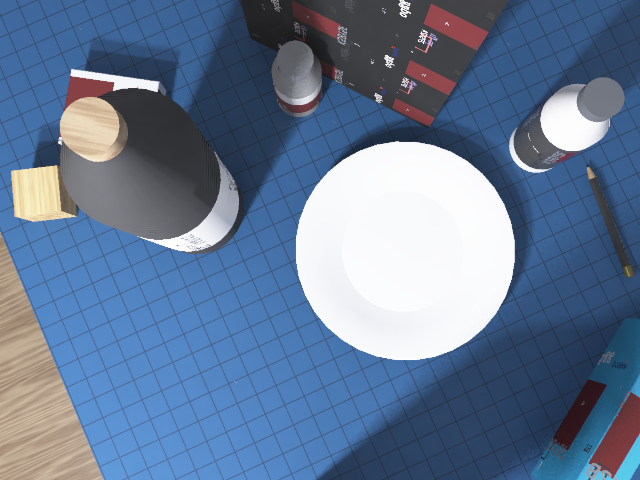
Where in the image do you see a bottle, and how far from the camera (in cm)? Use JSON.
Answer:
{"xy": [148, 171], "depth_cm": 39.5}

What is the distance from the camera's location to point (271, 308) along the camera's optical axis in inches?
25.80

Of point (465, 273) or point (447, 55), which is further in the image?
point (465, 273)

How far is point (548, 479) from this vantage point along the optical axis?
1.974 feet

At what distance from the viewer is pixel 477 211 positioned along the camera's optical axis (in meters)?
0.650

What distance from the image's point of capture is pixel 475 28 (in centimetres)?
43.3

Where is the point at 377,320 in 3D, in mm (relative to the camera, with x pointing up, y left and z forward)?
(-74, -53, 645)

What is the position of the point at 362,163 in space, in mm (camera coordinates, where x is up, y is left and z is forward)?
(71, -39, 648)

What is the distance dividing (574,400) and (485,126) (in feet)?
0.880

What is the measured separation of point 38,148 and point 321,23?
30.5cm

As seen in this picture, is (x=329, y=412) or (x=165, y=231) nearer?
(x=165, y=231)

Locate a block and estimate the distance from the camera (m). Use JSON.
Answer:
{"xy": [41, 194], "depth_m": 0.623}

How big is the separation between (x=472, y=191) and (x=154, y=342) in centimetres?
32.6

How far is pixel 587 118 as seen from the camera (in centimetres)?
51.9

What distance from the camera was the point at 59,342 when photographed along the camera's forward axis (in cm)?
65.2

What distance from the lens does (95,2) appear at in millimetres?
681

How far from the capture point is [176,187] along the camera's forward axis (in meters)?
0.417

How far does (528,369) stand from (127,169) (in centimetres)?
43.0

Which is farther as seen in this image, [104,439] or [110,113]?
[104,439]
